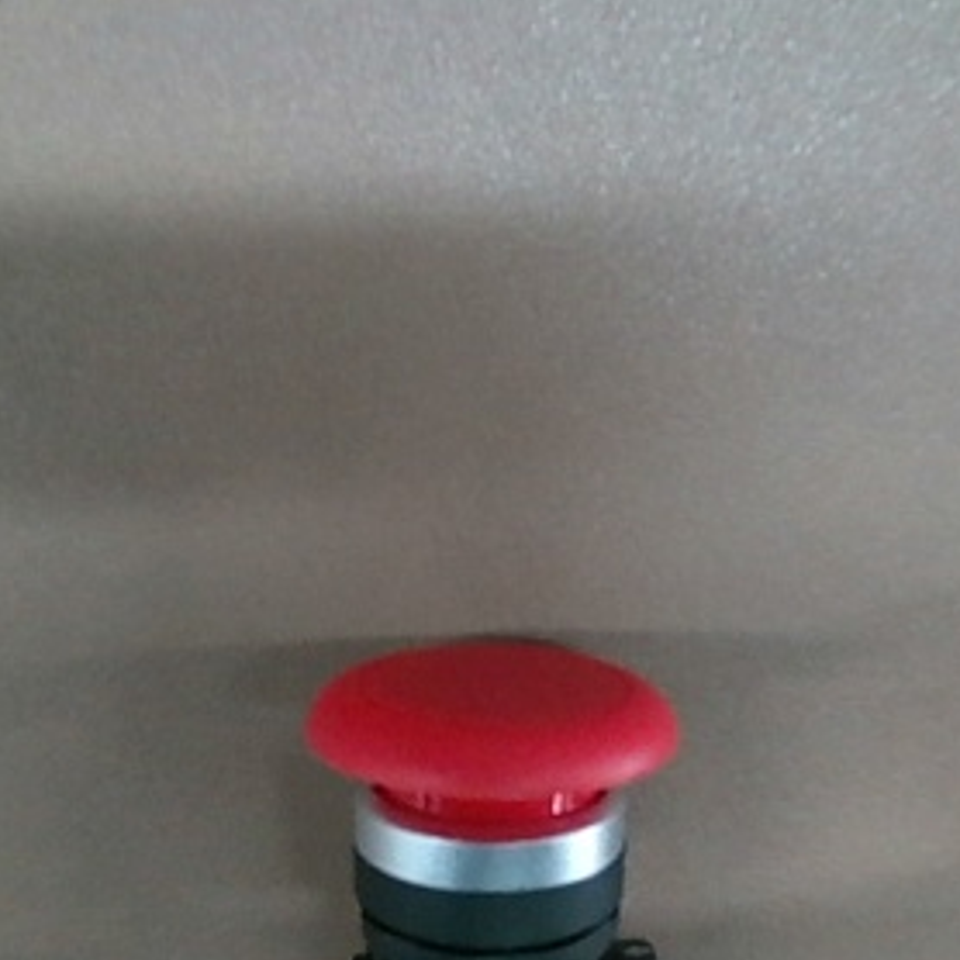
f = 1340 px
- How long is the red button near (492, 737) physically? Roughly is fine.
- Approximately 4 centimeters
